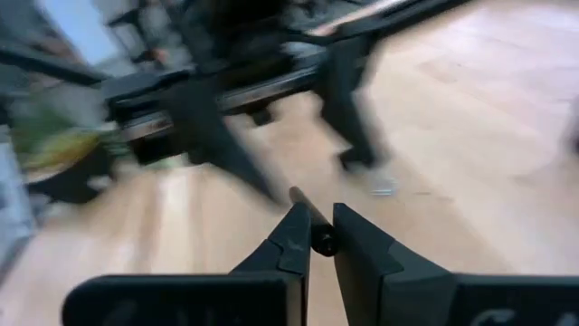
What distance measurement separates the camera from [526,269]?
0.513 feet

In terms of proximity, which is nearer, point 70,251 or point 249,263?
point 249,263

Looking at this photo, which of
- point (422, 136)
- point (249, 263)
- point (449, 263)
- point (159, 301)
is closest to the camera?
point (159, 301)

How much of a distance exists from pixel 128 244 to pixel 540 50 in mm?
457

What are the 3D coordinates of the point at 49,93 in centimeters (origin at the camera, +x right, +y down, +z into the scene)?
(-31.5, -9.2, 37.7)

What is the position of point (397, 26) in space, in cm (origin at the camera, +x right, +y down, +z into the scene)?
(16.0, -20.7, 43.7)

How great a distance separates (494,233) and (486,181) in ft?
0.141

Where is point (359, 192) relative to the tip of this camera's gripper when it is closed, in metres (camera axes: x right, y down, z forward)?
(0.045, 0.004, 0.127)

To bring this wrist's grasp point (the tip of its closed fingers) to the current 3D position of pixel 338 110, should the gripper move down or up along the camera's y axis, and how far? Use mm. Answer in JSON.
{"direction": "up", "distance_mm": 51}

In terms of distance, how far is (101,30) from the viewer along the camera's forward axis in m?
4.168

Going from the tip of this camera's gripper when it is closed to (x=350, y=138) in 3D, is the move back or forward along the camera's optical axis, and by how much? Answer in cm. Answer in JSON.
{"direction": "forward", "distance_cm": 6.4}

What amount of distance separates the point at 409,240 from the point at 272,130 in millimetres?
211

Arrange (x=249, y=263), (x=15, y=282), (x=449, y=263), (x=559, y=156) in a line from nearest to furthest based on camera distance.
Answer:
1. (x=249, y=263)
2. (x=449, y=263)
3. (x=559, y=156)
4. (x=15, y=282)

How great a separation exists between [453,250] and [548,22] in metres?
0.324

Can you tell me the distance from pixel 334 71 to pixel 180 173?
9.66 inches

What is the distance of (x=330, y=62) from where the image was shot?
0.594 feet

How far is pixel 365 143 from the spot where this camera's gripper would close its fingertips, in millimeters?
74

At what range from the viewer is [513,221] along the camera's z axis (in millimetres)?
178

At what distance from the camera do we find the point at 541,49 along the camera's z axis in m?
0.295

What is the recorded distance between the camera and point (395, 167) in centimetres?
24.2

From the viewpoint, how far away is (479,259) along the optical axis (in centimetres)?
16.8

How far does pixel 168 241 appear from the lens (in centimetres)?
26.9

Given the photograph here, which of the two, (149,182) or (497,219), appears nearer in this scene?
(497,219)

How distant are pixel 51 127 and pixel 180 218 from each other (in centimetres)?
22.9

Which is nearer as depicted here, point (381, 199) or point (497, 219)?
point (497, 219)

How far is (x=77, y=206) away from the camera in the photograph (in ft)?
1.250

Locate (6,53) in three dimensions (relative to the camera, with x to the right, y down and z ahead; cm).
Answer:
(-33.6, -13.1, 34.5)
